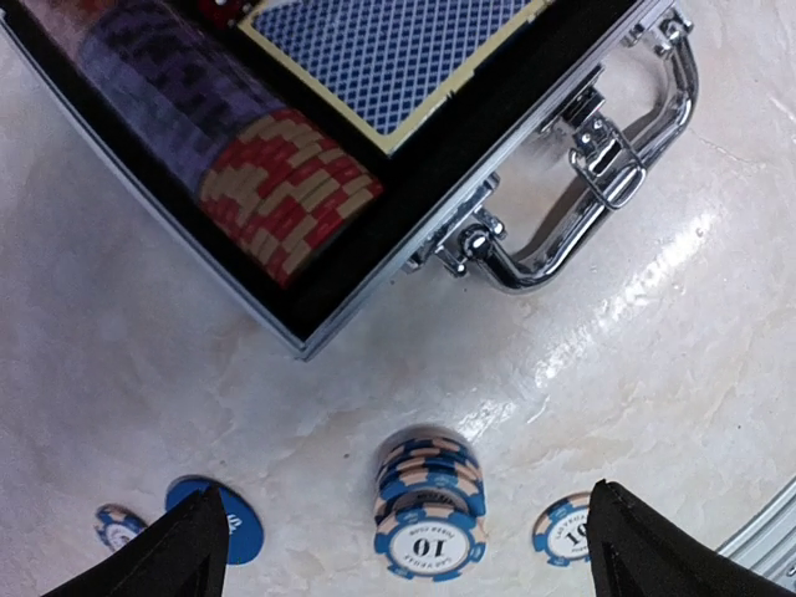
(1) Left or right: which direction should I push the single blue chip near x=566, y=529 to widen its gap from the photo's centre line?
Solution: Right
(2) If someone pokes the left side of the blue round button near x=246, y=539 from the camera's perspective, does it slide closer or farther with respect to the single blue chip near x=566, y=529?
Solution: Closer
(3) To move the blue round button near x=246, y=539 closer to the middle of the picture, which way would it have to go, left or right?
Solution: Right
